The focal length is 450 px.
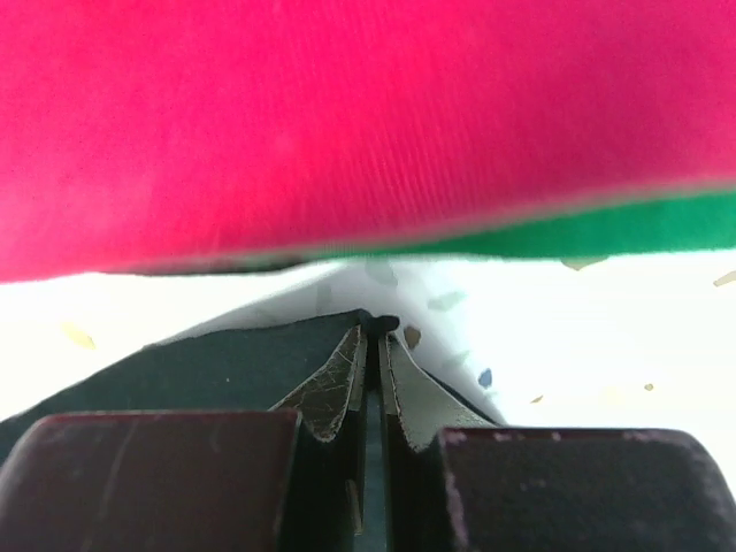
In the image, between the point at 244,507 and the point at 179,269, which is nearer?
the point at 244,507

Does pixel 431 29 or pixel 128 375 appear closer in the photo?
pixel 431 29

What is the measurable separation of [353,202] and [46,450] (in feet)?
0.406

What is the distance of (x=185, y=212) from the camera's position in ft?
0.509

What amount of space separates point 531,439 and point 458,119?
119mm

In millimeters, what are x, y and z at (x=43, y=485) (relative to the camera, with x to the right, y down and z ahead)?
(-23, 14, 31)

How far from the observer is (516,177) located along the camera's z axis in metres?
0.141

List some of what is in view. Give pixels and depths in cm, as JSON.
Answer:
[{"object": "green shirt", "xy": [645, 225], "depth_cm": 14.7}]

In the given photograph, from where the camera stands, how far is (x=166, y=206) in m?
0.155

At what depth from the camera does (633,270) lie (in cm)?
17.4

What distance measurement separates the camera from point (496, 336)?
193 mm

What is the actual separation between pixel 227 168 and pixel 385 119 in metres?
0.055

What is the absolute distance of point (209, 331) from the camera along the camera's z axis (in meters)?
0.200

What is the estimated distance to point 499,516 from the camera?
0.030m

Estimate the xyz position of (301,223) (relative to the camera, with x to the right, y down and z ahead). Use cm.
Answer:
(-2.5, -2.0, 15.3)

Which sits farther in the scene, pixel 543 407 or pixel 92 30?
pixel 543 407

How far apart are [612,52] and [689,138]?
1.37 inches

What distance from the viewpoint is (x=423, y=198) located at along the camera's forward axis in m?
0.147
